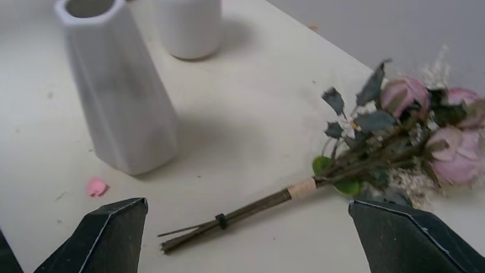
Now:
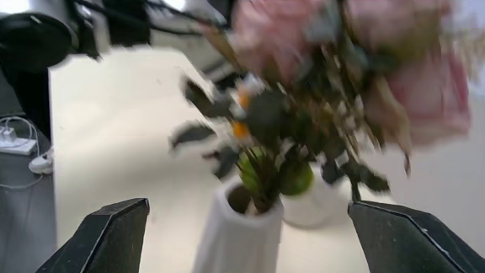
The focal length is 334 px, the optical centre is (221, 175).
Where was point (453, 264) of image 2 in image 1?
on the gripper
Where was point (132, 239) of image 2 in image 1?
on the gripper
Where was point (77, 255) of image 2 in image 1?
on the gripper
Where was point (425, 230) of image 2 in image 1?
on the gripper
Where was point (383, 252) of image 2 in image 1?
on the gripper
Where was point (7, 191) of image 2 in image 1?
out of view
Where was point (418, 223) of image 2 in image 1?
on the gripper
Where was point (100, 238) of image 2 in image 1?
on the gripper
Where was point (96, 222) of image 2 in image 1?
on the gripper
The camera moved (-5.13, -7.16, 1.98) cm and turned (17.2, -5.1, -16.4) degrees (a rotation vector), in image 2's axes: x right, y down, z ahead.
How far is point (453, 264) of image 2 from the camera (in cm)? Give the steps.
Match in image 1: it moves with the camera, so can't triangulate
Estimated depth ≈ 6.3 cm
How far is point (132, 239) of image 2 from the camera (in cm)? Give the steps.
Match in image 1: it moves with the camera, so can't triangulate
Estimated depth ≈ 8.8 cm
